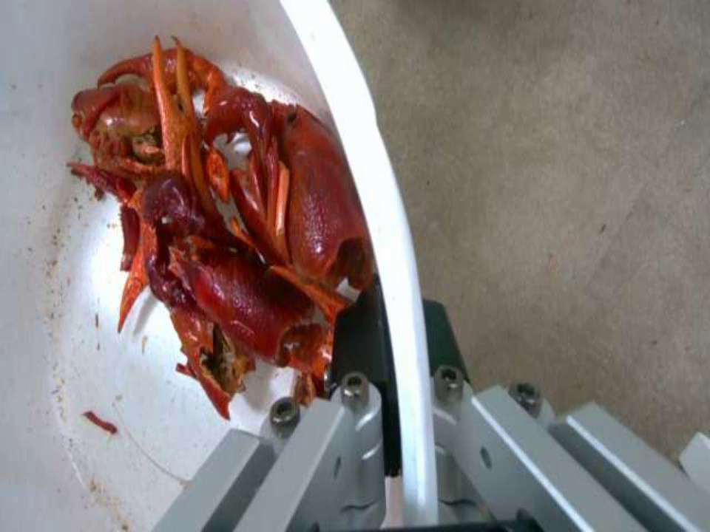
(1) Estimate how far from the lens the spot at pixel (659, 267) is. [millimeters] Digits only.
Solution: 597
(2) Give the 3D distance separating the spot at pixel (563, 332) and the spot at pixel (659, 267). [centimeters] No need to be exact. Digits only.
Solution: 17
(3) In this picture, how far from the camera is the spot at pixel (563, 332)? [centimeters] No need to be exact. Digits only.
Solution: 66
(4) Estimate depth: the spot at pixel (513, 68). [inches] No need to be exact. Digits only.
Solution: 26
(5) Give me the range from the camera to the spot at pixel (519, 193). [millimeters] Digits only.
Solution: 666
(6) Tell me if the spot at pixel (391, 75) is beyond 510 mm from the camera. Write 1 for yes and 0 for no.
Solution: 1
